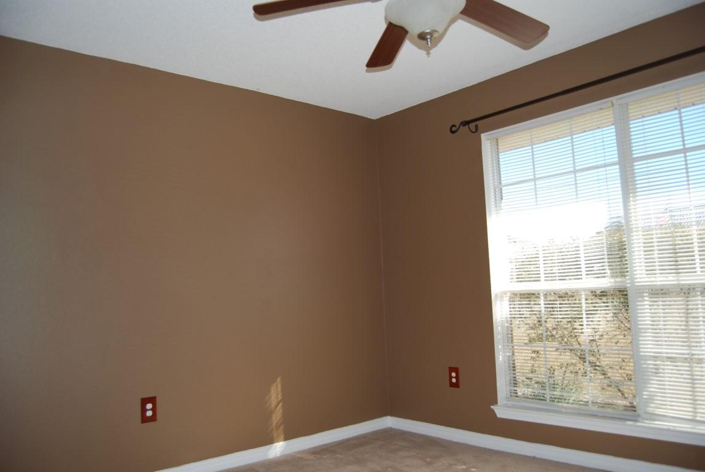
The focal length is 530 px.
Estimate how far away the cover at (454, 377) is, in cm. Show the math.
Edges: (453, 366), (454, 388)
Physical size ≈ 14.4 cm
Apparent size = √((454 - 453)² + (388 - 366)²) = 22 px
Depth = focal length · physical size / apparent size = 530 · 14.4 / 22 = 346.9 cm
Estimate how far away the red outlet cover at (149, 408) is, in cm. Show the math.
Edges: (148, 396), (149, 422)
Physical size ≈ 14.2 cm
Apparent size = √((149 - 148)² + (422 - 396)²) = 26 px
Depth = focal length · physical size / apparent size = 530 · 14.2 / 26 = 289.5 cm
